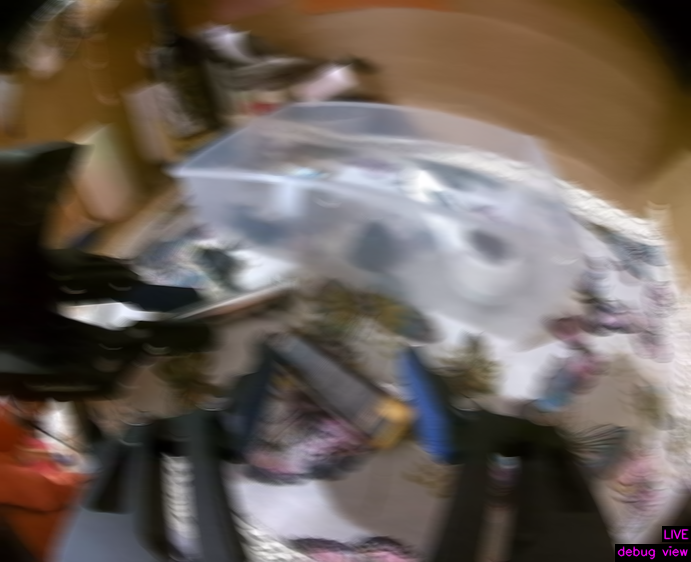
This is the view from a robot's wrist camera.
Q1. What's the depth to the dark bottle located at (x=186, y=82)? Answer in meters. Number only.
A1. 0.209

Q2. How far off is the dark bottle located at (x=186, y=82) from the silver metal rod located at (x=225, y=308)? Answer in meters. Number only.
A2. 0.289

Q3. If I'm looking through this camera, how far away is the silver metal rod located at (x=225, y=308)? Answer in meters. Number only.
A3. 0.149

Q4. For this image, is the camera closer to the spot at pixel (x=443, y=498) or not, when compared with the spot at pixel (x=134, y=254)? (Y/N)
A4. Y

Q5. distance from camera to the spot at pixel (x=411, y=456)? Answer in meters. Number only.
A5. 0.102

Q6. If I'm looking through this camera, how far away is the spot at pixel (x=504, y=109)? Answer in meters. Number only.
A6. 0.235

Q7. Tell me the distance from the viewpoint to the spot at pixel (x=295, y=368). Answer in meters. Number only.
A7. 0.125

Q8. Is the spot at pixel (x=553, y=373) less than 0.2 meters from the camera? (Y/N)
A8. Y

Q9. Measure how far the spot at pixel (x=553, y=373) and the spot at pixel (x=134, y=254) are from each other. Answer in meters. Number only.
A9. 0.344

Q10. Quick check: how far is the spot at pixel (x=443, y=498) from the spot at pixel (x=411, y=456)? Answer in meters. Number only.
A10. 0.028

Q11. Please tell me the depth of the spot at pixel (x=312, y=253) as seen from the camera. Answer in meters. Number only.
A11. 0.160

